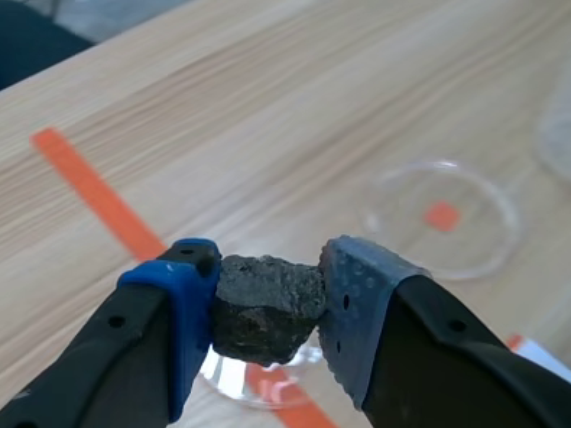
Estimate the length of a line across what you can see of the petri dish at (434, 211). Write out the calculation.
Physical span ≈ 9.5 cm
Edges: (376, 178), (507, 255)
Apparent span = √((507 - 376)² + (255 - 178)²) = 152 px
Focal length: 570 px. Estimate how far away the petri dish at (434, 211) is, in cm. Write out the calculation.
Depth = focal length · physical span / apparent span = 570 · 9.5 / 152 = 35.6 cm
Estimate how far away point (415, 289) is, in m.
0.110
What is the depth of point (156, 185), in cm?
38.6
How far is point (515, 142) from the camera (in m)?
0.399
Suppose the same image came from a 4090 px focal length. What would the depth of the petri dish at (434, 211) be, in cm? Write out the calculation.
Depth = focal length · physical span / apparent span = 4090 · 9.5 / 152 = 255.6 cm
